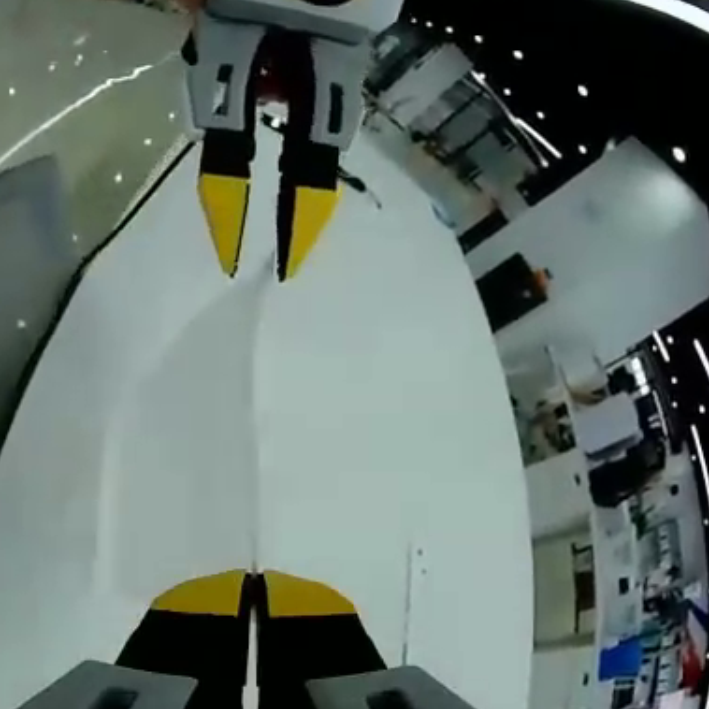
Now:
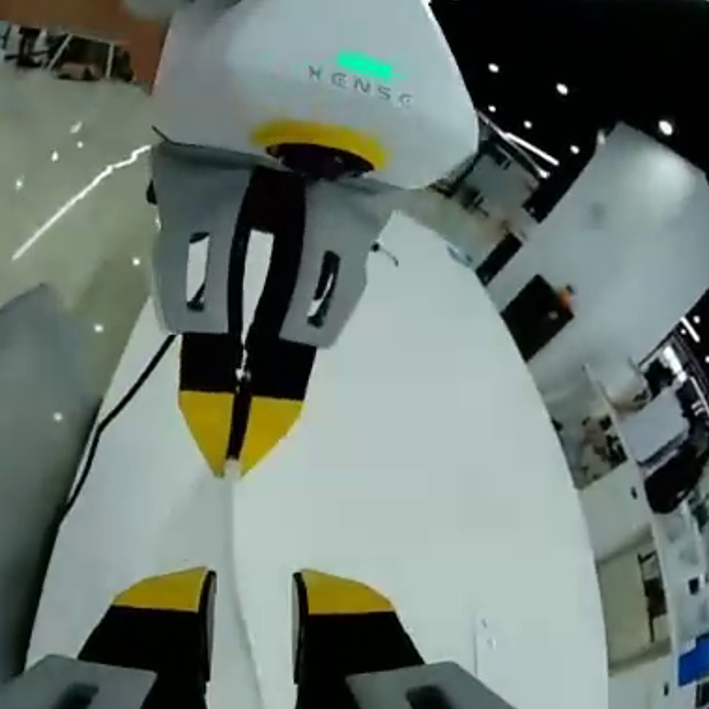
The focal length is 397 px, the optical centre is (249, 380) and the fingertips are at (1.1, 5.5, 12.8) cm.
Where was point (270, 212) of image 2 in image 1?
[280, 54]
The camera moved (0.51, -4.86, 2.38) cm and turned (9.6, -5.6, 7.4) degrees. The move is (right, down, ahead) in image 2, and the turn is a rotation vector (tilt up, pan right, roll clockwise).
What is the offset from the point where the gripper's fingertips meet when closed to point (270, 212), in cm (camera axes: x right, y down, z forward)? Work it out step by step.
In image 1: (280, 54)
Lens distortion: too large to triangulate
Depth ≈ 13.3 cm
Right of the camera ≈ 0.7 cm
Down from the camera ≈ -6.0 cm
From the fingertips = (right, down, depth) − fingertips = (0.7, -6.0, 13.3) − (1.1, 5.5, 12.8) = (-0.4, -11.5, 0.5) cm
Between the fingers? no
